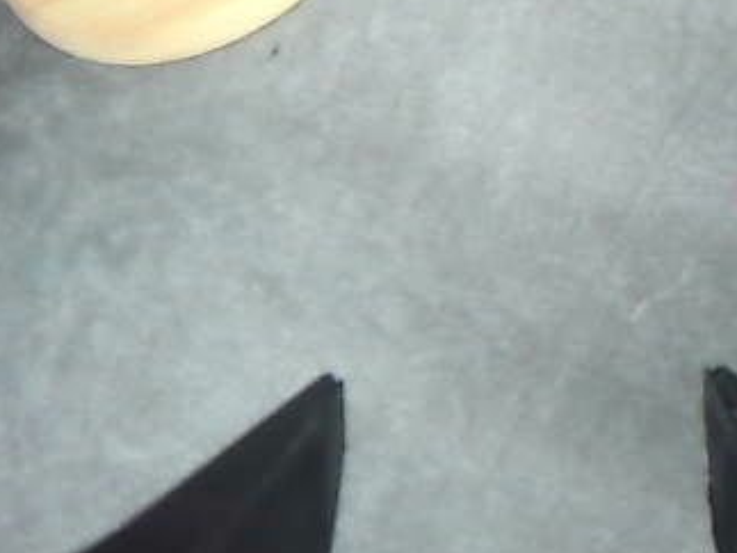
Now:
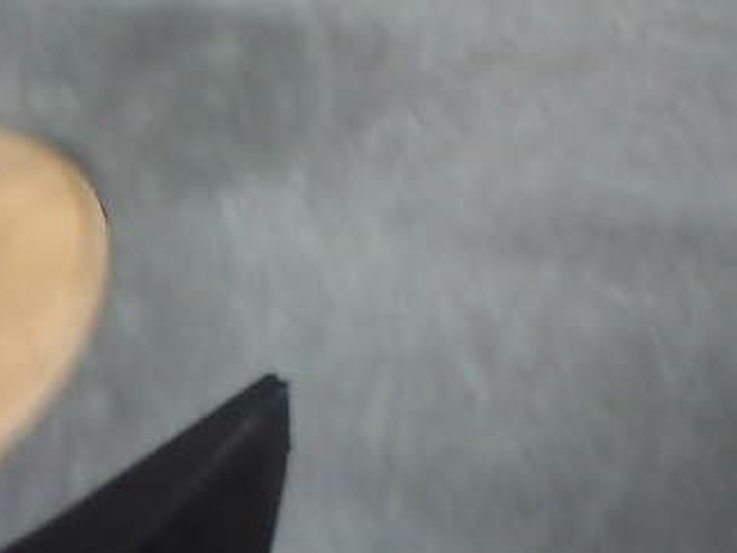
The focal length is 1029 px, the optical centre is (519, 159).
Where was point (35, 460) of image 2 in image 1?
[333, 6]
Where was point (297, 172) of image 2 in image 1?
out of view
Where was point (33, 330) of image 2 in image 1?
out of view
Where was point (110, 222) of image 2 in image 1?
out of view
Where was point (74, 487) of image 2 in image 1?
[372, 32]
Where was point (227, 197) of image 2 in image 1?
out of view
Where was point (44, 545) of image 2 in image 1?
on the gripper
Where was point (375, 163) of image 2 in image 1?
out of view
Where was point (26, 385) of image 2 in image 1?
out of view
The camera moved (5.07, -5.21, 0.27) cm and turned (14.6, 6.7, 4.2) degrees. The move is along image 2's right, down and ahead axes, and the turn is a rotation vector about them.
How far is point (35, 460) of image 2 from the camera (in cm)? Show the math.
In image 1: (333, 6)
Lens distortion: small
With the camera's turn undone = (333, 6) rotated by (-14.6, -6.7, -4.2) degrees = (205, 288)
Disparity in y = 288 − 460 = -172 px
Pixels from centre = 288 − 159 = 129 px
Depth = (focal length × move down − pixels from centre × move ahead) ÷ disparity = (1029 × (-5.21) − 129 × 0.27) ÷ (-172) = (-5361.09 − 34.83) ÷ (-172) = -5395.92 ÷ (-172) = 31.4 cm
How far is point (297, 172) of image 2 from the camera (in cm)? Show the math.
In image 1: out of view, so can't triangulate
Depth by eye ≈ 36.8 cm
